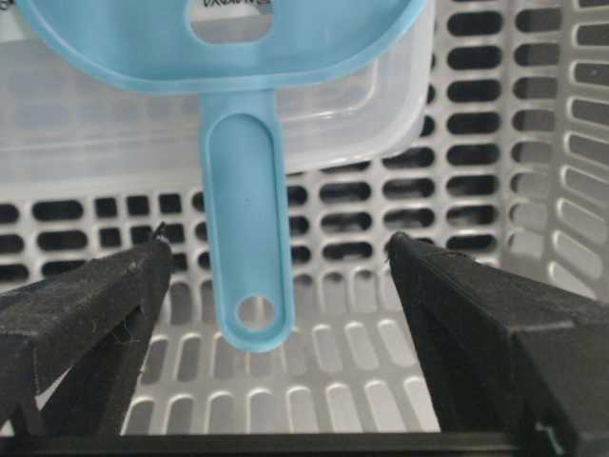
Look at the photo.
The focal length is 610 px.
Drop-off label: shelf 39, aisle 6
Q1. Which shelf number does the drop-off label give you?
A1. The label gives shelf 39.

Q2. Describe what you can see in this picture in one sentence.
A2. A light blue plastic item with a long slotted handle lies over a translucent plastic container in a pale grey slotted basket, with dark gripper fingers at either side.

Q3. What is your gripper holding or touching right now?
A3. My gripper doesn't appear to be holding anything; its dark fingers are open.

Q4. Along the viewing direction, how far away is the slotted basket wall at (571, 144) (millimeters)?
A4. 243 mm or so.

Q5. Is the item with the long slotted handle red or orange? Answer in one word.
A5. Blue

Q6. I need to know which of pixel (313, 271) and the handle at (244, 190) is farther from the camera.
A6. The more distant is pixel (313, 271).

